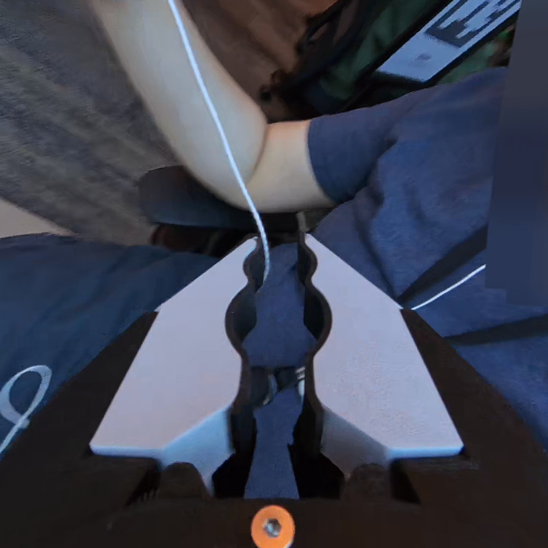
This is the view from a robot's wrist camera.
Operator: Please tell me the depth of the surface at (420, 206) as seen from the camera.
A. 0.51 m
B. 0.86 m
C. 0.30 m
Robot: C
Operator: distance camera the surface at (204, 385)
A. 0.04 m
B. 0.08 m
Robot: B
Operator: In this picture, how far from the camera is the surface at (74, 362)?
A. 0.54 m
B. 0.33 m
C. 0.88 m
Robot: B
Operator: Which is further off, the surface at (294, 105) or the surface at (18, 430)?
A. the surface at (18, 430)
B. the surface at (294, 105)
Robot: B
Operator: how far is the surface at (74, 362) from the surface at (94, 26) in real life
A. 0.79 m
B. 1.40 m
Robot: B
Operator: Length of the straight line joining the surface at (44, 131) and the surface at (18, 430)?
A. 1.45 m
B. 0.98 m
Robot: B
